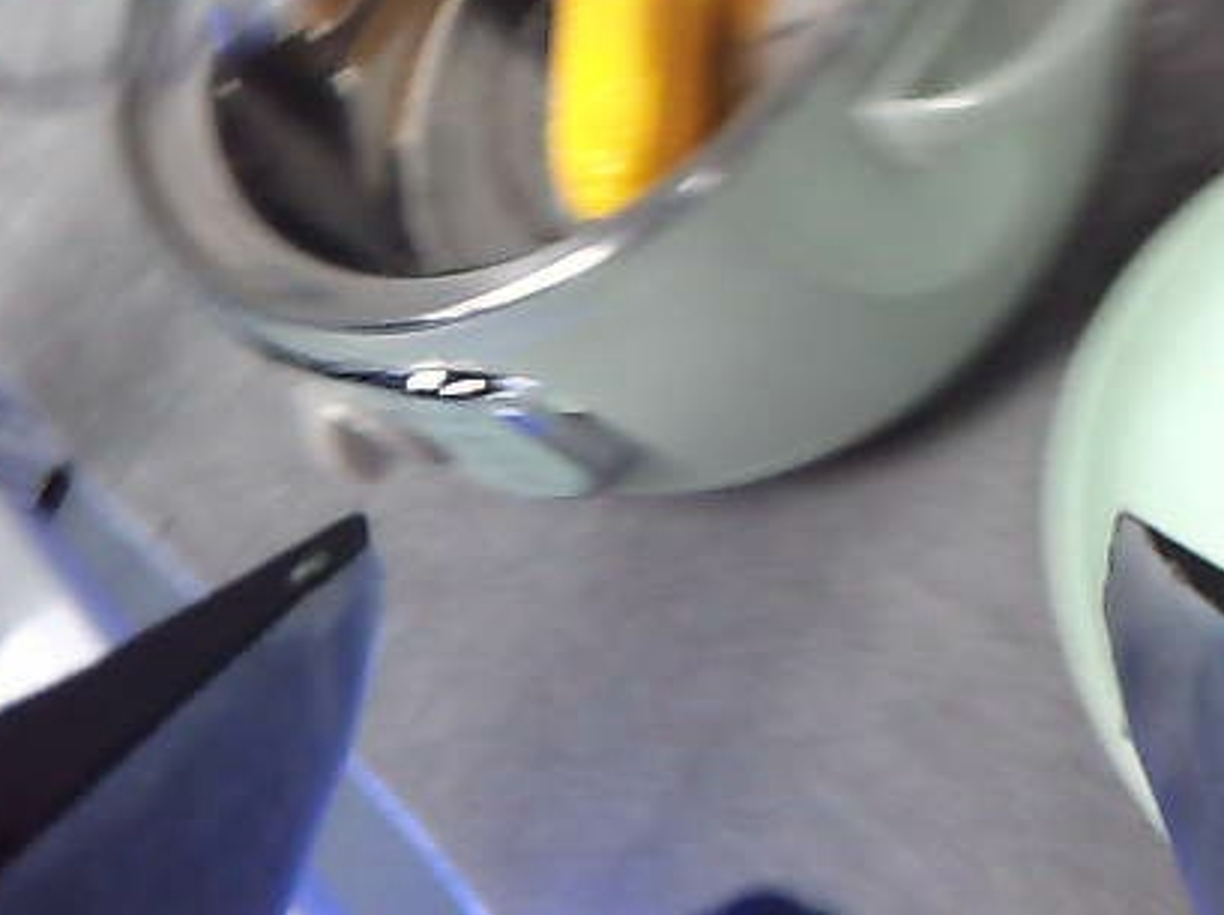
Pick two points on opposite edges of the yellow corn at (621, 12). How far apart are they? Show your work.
Physical size ≈ 5.1 cm
Opposite edges: (554, 5), (729, 24)
Size in pixels = √((729 − 554)² + (24 − 5)²) = 176 px
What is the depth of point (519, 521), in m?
0.42
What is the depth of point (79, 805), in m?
0.08
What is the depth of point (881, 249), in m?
0.28
